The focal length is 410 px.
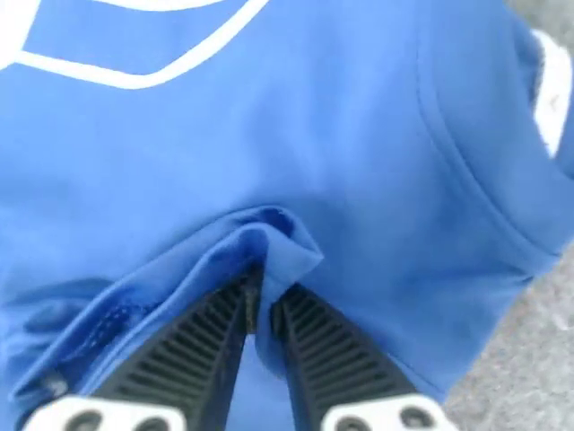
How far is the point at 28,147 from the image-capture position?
120 millimetres

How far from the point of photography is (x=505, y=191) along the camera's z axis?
0.12m

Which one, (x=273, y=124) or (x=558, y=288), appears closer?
(x=273, y=124)

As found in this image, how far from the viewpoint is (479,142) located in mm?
115

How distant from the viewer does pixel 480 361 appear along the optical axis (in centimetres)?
15.6

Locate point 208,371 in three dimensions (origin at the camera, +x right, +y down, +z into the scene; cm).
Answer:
(-1.6, 3.4, 8.8)

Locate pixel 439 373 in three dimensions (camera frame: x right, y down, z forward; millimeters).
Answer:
(51, 53, 135)

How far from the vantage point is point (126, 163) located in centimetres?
12.3

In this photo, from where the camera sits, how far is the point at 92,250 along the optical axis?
0.421 feet

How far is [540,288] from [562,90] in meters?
0.07

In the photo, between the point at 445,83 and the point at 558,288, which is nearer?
the point at 445,83

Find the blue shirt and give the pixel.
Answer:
[270,145]

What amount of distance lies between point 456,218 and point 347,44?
0.201 feet

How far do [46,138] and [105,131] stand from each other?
0.02 m

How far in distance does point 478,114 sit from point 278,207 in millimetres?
62

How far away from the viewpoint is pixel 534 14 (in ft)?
0.40

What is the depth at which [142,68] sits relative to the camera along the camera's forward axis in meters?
0.12
